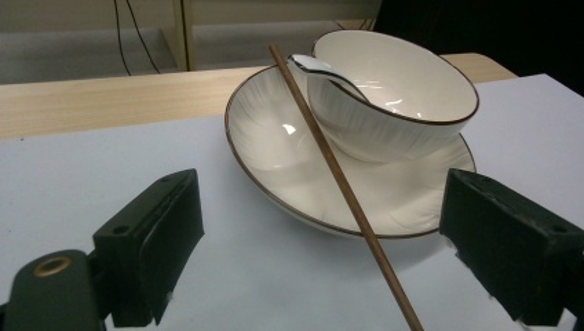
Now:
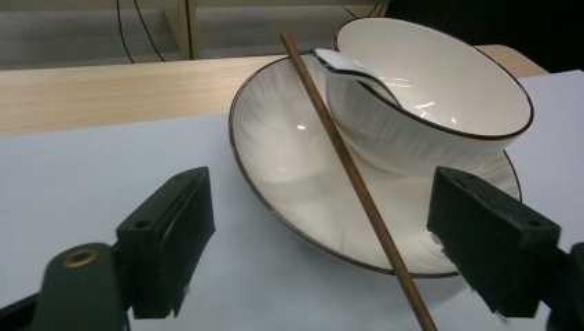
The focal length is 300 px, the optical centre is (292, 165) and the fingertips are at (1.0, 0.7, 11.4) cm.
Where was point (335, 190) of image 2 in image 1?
[317, 175]
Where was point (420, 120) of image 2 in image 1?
[381, 110]
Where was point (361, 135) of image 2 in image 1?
[336, 127]
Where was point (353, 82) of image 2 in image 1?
[325, 81]
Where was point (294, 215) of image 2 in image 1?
[283, 195]
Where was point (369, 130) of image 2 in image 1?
[341, 122]
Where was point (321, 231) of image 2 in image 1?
[306, 207]
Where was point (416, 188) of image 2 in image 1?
[390, 171]
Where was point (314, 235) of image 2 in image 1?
[300, 210]
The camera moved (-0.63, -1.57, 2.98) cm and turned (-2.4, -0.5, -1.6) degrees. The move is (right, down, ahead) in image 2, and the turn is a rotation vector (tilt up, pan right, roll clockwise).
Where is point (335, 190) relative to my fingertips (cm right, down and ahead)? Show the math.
Match in image 1: (317, 175)
Lens distortion: small
Without the rotation = (317, 175) rotated by (2.4, 0.5, 1.6) degrees = (320, 163)
Parallax in y = 163 − 190 = -27 px
Pixels from centre = 163 − 165 = -2 px
Depth = (focal length × move down − pixels from centre × move ahead) ÷ parallax = (300 × (-1.57) − (-2) × 2.98) ÷ (-27) = (-471 − (-5.96)) ÷ (-27) = -465.04 ÷ (-27) = 17.2 cm
Right of the camera = (x − centre x) × depth ÷ focal length = (335 − 292) × 17.2 ÷ 300 = 2.5 cm
Down from the camera = (y − centre y) × depth ÷ focal length = (190 − 165) × 17.2 ÷ 300 = 1.4 cm
Offset = (right, down, depth) − fingertips = (2.5, 1.4, 17.2) − (1.0, 0.7, 11.4) = (1.5, 0.7, 5.8) cm
Would the fingertips close on that exact spot? no
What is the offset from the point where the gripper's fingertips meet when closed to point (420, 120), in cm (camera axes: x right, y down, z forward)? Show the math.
Match in image 1: (381, 110)
Lens distortion: small
Without the rotation = (381, 110) rotated by (2.4, 0.5, 1.6) degrees = (386, 99)
Parallax in x = 386 − 420 = -34 px
Pixels from centre = 386 − 292 = 94 px
Depth = (focal length × move right − pixels from centre × move ahead) ÷ parallax = (300 × (-0.63) − 94 × 2.98) ÷ (-34) = (-189 − 280.12) ÷ (-34) = -469.12 ÷ (-34) = 13.8 cm
Right of the camera = (x − centre x) × depth ÷ focal length = (420 − 292) × 13.8 ÷ 300 = 5.9 cm
Down from the camera = (y − centre y) × depth ÷ focal length = (120 − 165) × 13.8 ÷ 300 = -2.1 cm
Offset = (right, down, depth) − fingertips = (5.9, -2.1, 13.8) − (1.0, 0.7, 11.4) = (4.9, -2.8, 2.4) cm
Would the fingertips close on that exact spot? no
